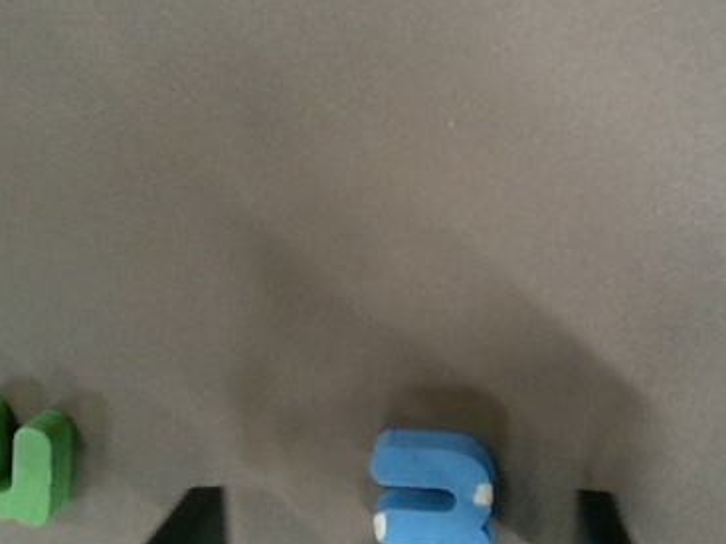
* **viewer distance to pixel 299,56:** 0.138 m.
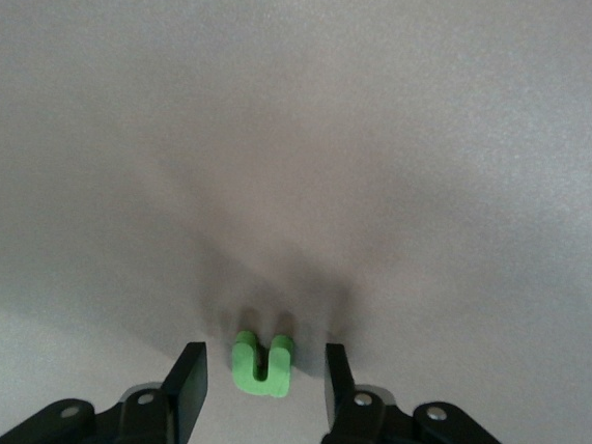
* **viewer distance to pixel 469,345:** 0.150 m.
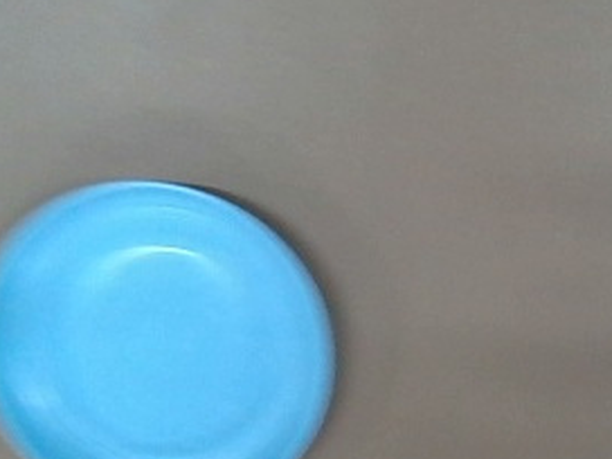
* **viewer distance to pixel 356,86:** 0.497 m.
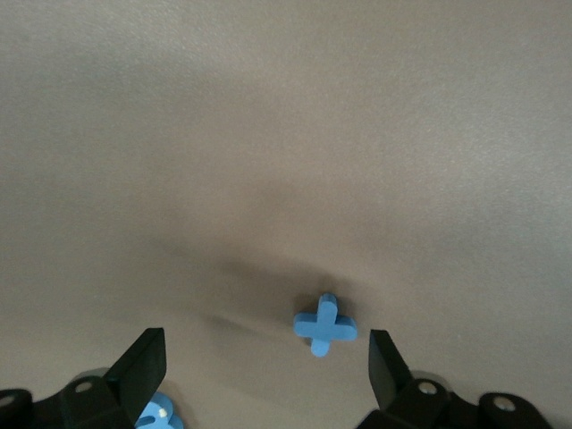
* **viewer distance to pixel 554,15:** 0.130 m.
